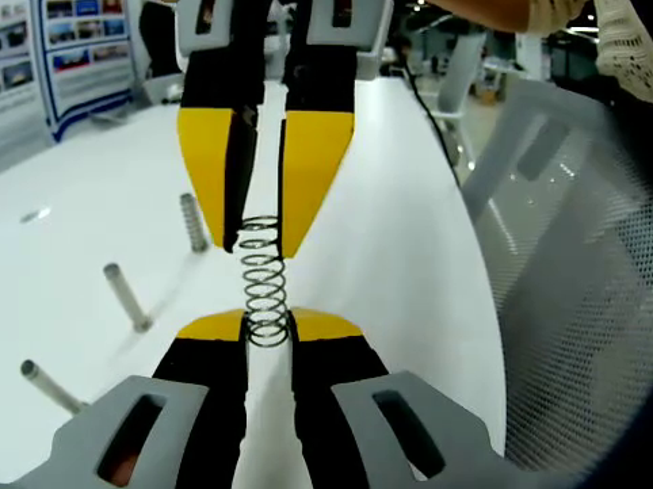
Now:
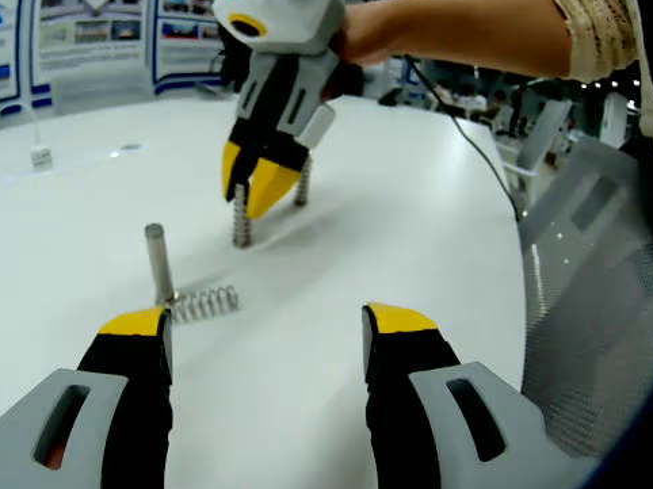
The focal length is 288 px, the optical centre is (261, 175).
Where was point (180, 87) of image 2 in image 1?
[78, 121]
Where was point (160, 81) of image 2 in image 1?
[62, 118]
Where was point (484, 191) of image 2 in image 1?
[418, 156]
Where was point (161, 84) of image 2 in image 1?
[63, 121]
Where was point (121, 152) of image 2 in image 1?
[24, 223]
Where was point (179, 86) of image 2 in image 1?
[78, 119]
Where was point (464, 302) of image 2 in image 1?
[418, 329]
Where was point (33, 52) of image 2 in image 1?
out of view
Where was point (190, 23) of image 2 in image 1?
[79, 50]
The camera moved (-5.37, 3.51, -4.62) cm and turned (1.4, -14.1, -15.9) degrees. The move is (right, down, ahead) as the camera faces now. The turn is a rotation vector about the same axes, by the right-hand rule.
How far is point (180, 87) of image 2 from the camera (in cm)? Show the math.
Same point in image 1: (78, 121)
Lens distortion: too large to triangulate
Depth by eye ≈ 238.5 cm
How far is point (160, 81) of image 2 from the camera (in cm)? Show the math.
Same point in image 1: (62, 118)
Lens distortion: too large to triangulate
Depth by eye ≈ 222.2 cm
